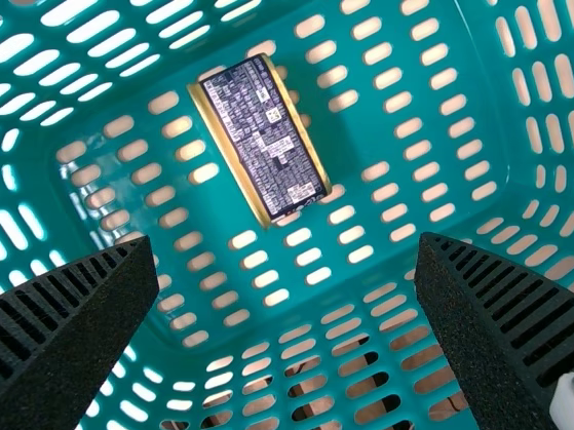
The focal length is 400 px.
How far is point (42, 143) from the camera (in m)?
0.264
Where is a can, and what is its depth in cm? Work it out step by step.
Location: (266, 138)
Opposite edges: (226, 69), (298, 207)
Apparent size = √((298 - 226)² + (207 - 69)²) = 156 px
Physical size ≈ 8.9 cm
Distance = focal length · physical size / apparent size = 400 · 8.9 / 156 = 22.8 cm
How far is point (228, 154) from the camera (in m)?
0.231
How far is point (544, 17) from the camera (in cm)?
22.3
